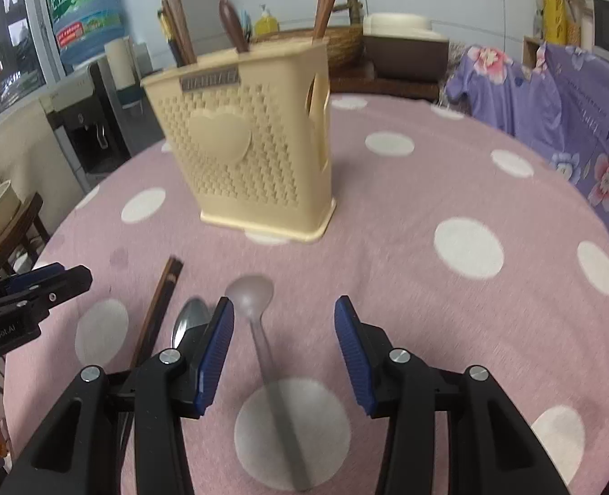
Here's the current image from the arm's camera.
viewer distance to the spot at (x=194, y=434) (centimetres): 13.5
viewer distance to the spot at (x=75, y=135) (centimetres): 72.5
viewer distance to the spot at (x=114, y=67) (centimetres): 56.1
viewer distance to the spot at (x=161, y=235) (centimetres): 27.1
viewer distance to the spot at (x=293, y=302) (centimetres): 20.0
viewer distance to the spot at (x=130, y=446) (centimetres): 12.3
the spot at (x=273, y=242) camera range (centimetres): 24.5
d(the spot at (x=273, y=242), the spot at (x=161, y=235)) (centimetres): 12.9
